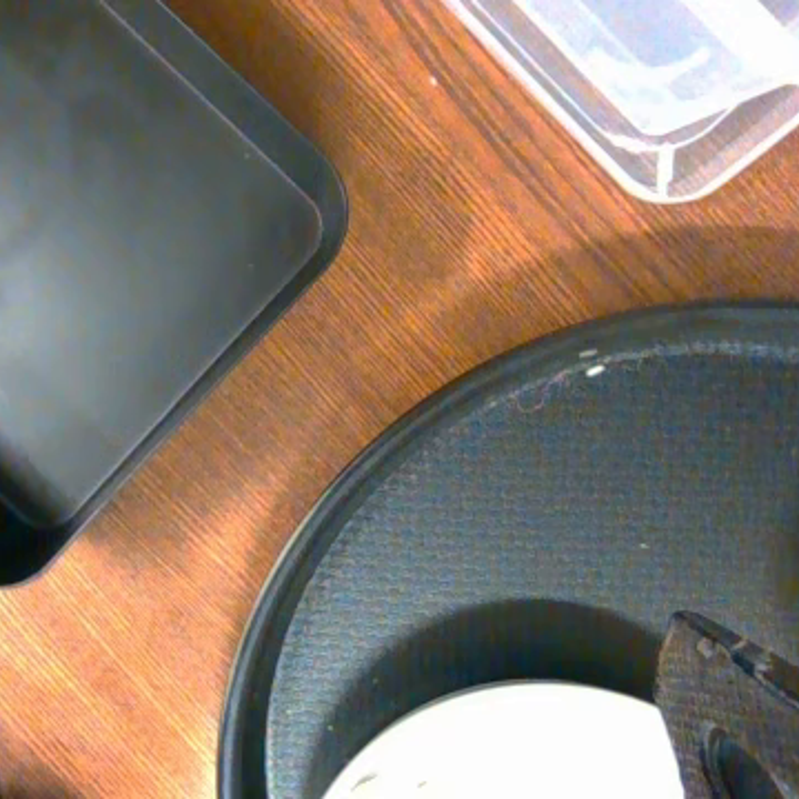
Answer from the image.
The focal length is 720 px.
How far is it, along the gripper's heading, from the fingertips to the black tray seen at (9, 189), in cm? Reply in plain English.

Looking down the gripper's axis, the fingertips are behind the black tray seen at (9, 189) by 20.6 cm.

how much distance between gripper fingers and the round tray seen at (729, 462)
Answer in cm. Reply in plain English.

Measured from the fingertips, the round tray seen at (729, 462) is 22.8 cm away.

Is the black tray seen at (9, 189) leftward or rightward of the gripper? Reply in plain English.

Compared with the jaws, the black tray seen at (9, 189) is off to the left.

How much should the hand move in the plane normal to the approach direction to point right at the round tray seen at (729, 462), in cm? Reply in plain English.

To line the gripper up with the round tray seen at (729, 462) in its own frame, it should move 15.2 cm to the right and 6.4 cm down.

